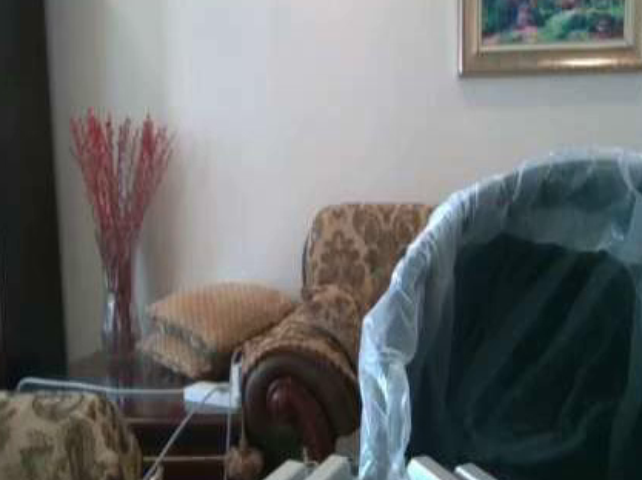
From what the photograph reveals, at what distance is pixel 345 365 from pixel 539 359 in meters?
1.138

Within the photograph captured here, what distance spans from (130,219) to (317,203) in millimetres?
808

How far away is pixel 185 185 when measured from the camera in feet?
7.627

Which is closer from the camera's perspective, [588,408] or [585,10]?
[588,408]

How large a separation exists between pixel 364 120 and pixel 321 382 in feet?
3.905

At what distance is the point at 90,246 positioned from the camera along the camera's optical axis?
2.362 meters

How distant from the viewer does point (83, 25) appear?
2.360 meters

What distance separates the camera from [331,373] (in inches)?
52.61

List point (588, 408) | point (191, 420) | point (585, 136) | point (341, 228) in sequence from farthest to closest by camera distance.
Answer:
point (585, 136) > point (341, 228) > point (191, 420) > point (588, 408)

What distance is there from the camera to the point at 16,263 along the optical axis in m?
2.069

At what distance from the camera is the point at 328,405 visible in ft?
4.320

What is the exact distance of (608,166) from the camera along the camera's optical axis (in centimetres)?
23.8

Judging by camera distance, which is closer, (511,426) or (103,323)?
(511,426)

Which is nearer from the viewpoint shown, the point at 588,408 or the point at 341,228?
the point at 588,408

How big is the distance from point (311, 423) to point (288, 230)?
3.490 ft

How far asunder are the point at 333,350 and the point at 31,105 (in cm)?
164.7

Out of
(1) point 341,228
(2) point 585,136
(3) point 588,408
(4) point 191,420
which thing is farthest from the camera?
(2) point 585,136

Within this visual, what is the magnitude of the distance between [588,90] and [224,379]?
1831 millimetres

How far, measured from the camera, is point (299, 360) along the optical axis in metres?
1.332

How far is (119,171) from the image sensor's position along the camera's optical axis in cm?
221.7

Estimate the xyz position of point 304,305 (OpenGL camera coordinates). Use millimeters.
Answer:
(-51, -151, -1522)

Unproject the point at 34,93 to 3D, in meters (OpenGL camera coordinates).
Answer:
(-1.236, 0.472, -2.251)

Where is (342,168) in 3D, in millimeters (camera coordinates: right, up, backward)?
(98, 240, -2279)
